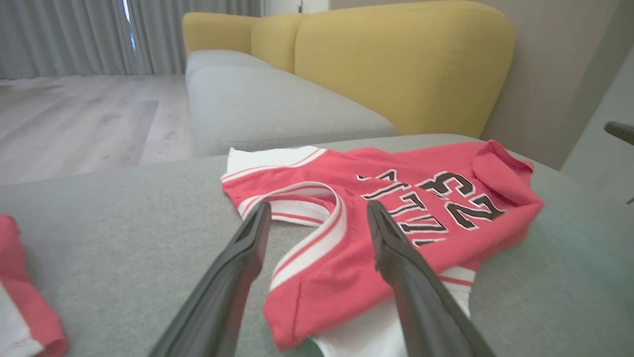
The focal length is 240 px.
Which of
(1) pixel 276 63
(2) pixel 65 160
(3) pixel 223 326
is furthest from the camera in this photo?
(1) pixel 276 63

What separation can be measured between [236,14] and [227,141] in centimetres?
322.0

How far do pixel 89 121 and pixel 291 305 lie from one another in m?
1.932

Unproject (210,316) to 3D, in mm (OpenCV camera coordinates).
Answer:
(-27, 33, 61)

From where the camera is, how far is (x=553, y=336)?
16.8 cm

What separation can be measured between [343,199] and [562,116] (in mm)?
815

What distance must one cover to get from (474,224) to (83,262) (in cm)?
35.5

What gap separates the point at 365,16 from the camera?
0.899 m

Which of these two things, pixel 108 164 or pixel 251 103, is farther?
pixel 108 164

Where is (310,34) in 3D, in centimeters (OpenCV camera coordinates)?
(-3.6, -82.6, 127.2)

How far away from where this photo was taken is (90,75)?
256.7cm

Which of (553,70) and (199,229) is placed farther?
(553,70)

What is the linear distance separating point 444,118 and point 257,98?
557 mm

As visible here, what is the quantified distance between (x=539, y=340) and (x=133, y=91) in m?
2.818

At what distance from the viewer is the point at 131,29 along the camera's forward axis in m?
2.557

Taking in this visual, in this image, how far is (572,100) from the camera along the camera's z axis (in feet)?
2.053

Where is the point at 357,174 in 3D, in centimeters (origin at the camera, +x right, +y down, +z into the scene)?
(5.2, -1.9, 30.7)

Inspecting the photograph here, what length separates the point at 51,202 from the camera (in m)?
0.237

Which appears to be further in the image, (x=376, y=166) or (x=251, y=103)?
(x=251, y=103)

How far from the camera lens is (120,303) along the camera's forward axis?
0.154 m

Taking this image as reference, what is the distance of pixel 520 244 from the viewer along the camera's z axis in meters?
0.244

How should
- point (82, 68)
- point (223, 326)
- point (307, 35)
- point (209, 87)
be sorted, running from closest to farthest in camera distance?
point (223, 326), point (209, 87), point (307, 35), point (82, 68)

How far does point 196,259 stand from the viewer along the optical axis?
0.188 metres
